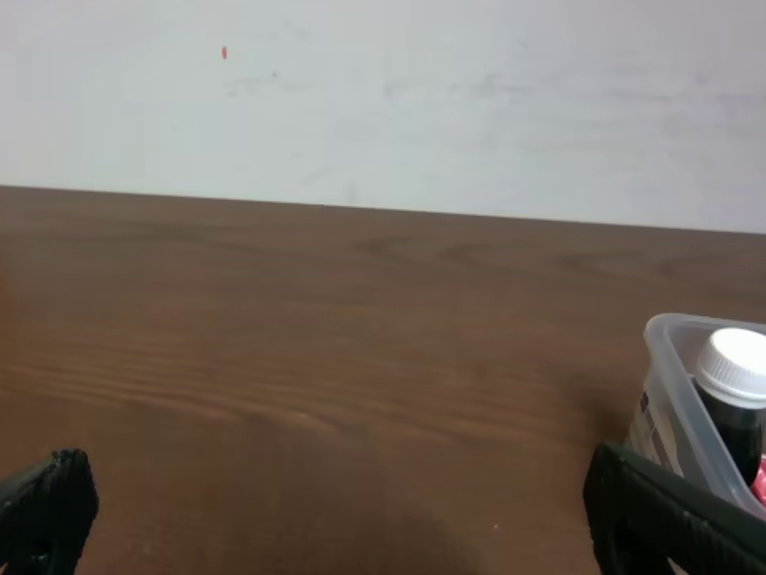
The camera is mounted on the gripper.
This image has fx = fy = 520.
### I need the distance between the fingertips and the white cap. I need it in cm. A rough figure will do.
Approximately 21 centimetres

